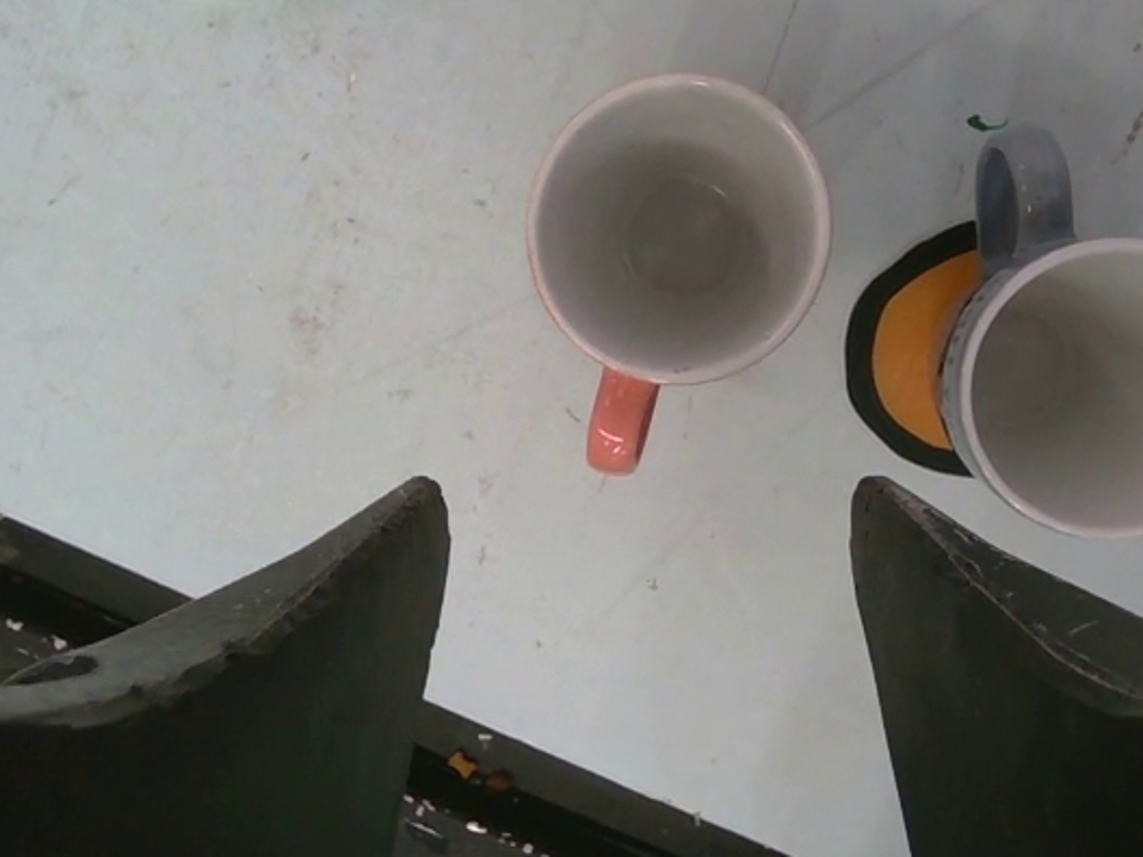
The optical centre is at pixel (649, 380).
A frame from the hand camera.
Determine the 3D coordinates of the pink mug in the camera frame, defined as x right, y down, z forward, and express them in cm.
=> 1.1, -5.4, 29.2
